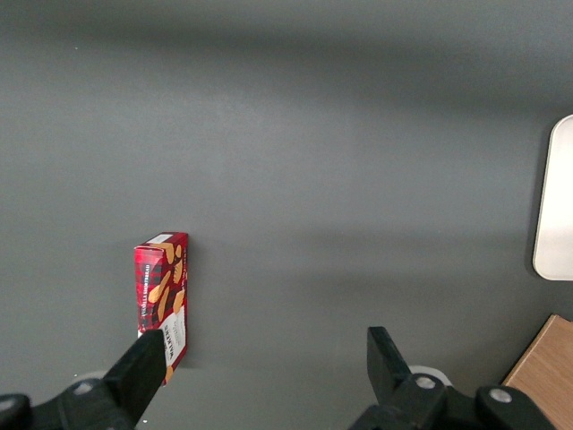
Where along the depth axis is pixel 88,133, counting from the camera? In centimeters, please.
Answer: 51.3 centimeters
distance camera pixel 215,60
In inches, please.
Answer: 19.7 inches
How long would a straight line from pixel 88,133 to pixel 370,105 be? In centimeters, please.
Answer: 42.1 centimeters
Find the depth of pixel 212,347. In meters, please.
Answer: 0.564 meters
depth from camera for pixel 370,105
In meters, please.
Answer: 0.512 meters
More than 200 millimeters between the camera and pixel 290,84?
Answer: yes
